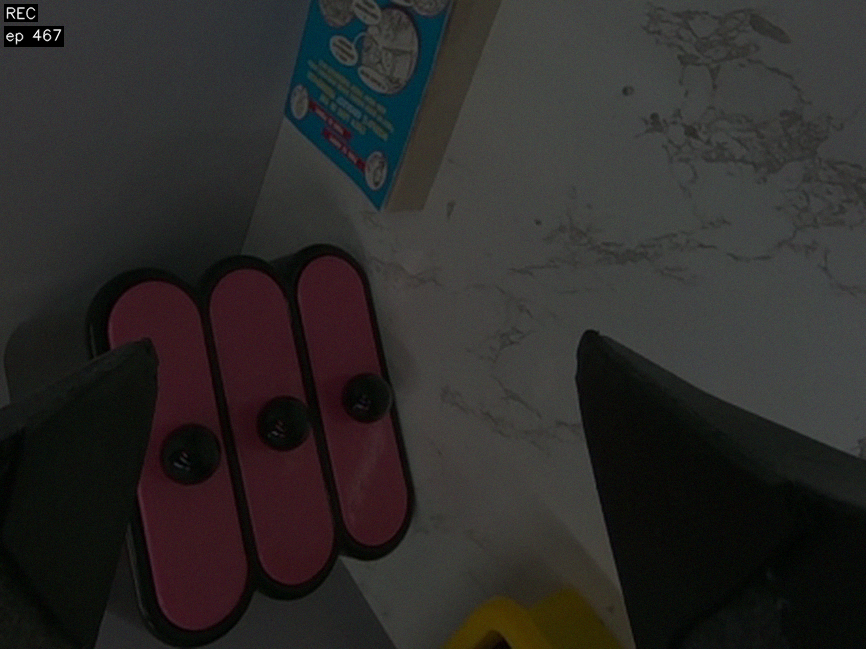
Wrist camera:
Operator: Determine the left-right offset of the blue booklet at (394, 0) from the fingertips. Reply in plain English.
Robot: Measured sideways from the fingers, the position of the blue booklet at (394, 0) is 1.4 cm right.
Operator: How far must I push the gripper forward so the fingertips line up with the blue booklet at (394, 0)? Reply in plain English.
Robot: The gripper's remaining advance to be level with the blue booklet at (394, 0) is 28.0 cm.
